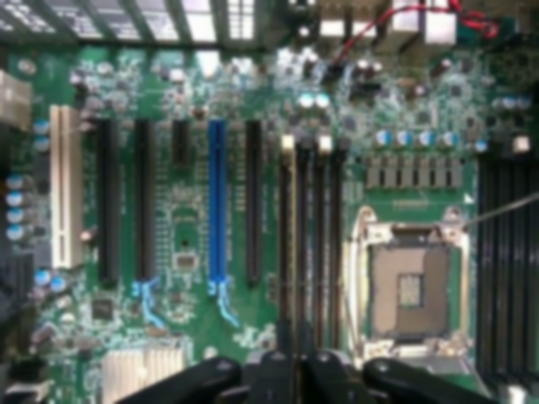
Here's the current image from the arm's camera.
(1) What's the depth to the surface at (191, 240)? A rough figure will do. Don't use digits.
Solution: Nineteen centimetres.
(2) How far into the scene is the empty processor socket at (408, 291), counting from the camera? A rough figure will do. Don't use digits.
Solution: Twenty centimetres.
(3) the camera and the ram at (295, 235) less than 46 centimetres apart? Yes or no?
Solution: Yes.
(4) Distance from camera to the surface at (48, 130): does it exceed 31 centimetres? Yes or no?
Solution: No.
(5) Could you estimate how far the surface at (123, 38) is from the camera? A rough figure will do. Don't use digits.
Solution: Eighteen centimetres.
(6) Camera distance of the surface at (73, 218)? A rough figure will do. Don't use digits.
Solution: Eighteen centimetres.
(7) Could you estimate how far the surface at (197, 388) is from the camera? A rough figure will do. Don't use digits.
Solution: Eight centimetres.
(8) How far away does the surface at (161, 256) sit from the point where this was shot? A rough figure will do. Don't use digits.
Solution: Nineteen centimetres.
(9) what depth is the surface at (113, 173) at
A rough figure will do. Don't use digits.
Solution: Nineteen centimetres.
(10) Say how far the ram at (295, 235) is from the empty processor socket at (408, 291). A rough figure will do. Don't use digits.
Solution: Eight centimetres.
